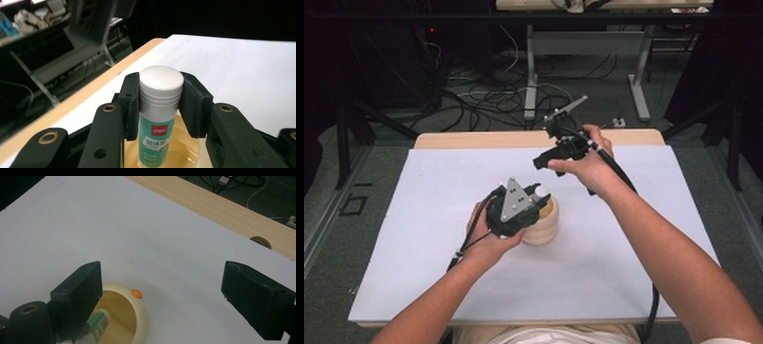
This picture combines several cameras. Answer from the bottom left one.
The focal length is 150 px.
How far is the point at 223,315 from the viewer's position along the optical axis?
266 millimetres

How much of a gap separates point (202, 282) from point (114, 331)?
18.3cm

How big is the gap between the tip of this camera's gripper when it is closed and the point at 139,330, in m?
0.10

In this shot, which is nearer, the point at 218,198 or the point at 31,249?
the point at 31,249

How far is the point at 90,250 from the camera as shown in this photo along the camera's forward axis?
320 mm

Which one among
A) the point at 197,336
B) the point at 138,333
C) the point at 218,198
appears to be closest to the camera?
the point at 138,333

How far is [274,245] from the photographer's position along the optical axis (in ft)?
1.09

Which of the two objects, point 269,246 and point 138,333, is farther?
point 269,246

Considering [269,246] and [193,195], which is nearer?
[269,246]

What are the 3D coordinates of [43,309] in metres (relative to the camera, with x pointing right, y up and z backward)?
(-0.038, -0.018, -0.054)

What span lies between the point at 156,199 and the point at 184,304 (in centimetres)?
24.6

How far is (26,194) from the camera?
381 mm

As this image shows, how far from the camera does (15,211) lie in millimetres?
362

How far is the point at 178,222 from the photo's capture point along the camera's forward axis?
0.34 meters

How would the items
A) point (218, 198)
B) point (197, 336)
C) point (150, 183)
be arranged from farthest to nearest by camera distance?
1. point (150, 183)
2. point (218, 198)
3. point (197, 336)

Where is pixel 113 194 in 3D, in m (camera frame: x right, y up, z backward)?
(-0.084, 0.163, -0.375)

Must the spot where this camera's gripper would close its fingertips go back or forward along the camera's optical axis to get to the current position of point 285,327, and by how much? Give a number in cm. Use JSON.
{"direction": "back", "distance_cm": 5.3}

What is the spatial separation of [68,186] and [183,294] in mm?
387

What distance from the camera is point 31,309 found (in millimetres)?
54

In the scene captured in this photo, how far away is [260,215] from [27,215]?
1.834 ft

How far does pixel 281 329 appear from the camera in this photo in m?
0.06

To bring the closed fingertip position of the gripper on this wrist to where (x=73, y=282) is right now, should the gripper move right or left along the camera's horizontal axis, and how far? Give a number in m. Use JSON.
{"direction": "left", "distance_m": 0.042}

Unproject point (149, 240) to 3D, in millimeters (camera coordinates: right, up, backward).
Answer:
(5, 43, -325)

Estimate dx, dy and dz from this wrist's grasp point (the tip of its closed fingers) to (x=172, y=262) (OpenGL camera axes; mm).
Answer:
(41, 2, -192)

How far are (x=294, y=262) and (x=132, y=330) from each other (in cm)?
33.5

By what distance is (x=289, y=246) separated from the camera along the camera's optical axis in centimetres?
33.1

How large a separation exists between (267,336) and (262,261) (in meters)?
0.30
